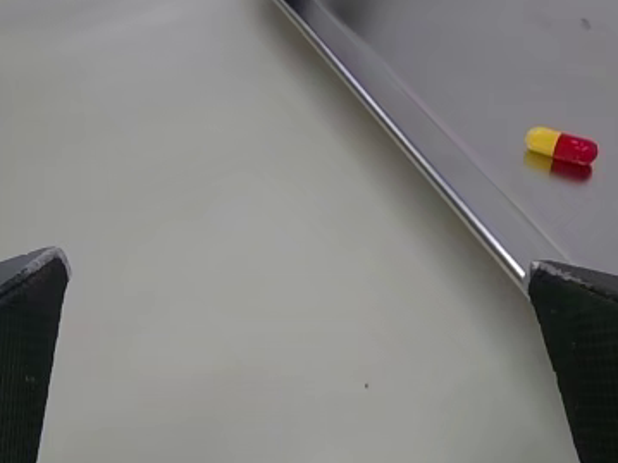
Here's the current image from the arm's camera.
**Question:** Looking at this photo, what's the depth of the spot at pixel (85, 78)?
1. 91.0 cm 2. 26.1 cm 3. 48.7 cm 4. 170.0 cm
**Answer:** 2

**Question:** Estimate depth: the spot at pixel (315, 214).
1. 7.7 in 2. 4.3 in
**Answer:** 1

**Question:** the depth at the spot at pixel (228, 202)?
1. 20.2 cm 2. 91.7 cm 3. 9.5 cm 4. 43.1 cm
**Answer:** 1

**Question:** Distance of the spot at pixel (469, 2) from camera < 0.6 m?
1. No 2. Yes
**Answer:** 2

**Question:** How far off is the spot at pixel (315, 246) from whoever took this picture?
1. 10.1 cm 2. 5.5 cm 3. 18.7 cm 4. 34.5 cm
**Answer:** 3

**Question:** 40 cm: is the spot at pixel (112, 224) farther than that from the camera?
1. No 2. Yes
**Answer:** 1

